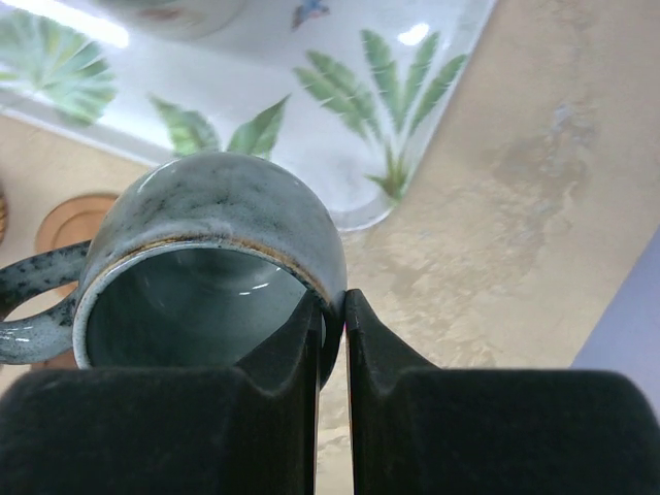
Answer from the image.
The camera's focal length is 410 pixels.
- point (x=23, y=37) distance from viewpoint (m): 0.236
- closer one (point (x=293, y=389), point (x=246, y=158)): point (x=293, y=389)
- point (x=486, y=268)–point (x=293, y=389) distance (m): 0.321
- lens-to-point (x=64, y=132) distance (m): 0.257
